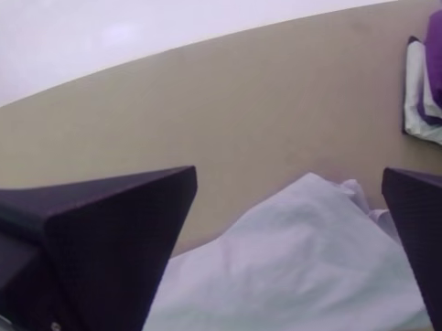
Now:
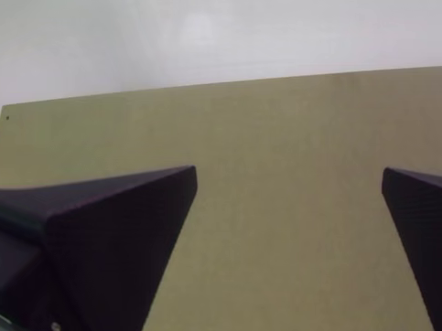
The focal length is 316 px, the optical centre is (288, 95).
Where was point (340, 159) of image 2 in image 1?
[166, 144]
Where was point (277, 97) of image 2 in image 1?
[101, 91]
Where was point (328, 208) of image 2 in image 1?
hidden
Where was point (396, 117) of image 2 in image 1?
[230, 86]
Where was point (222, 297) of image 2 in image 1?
hidden
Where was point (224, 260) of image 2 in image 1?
hidden
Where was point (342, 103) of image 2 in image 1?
[167, 84]
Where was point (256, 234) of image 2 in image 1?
hidden
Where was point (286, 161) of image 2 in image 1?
[111, 156]
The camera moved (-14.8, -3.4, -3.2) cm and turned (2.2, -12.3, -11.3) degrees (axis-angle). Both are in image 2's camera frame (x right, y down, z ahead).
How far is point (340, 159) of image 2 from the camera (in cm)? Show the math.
Same point in image 1: (166, 144)
Lens distortion: too large to triangulate
Depth: about 41.2 cm
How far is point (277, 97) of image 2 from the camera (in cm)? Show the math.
Same point in image 1: (101, 91)
Lens distortion: too large to triangulate
Depth: about 45.1 cm
